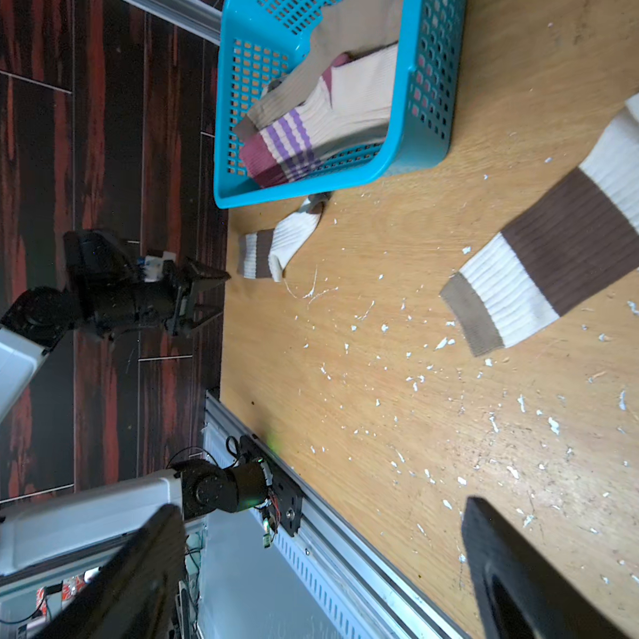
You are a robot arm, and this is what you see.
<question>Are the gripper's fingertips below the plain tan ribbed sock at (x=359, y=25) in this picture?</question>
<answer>Yes.</answer>
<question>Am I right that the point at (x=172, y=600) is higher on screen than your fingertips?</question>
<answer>No.</answer>
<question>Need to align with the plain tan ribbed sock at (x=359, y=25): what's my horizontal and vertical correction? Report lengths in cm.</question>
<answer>Right 4.3 centimetres and up 17.3 centimetres.</answer>
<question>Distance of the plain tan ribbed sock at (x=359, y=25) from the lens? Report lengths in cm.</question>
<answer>About 36.4 centimetres.</answer>
